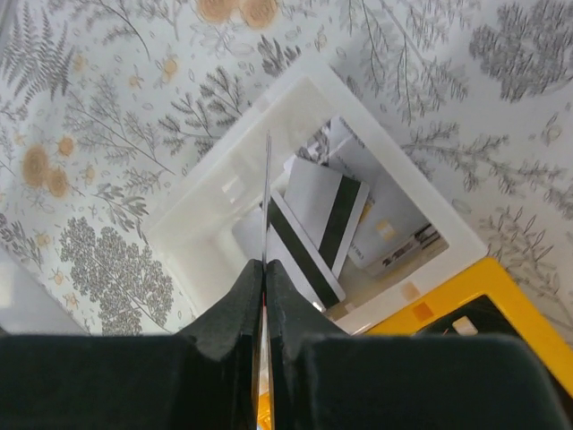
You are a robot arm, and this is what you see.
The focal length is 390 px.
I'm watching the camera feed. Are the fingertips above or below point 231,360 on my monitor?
Above.
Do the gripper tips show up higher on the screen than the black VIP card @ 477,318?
Yes.
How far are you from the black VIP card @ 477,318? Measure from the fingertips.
Approximately 5.4 inches.
